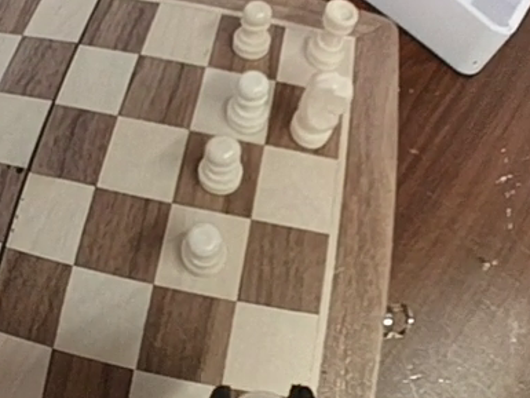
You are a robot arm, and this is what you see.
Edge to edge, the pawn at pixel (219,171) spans 1.5 centimeters.
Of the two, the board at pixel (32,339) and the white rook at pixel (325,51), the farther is the white rook.
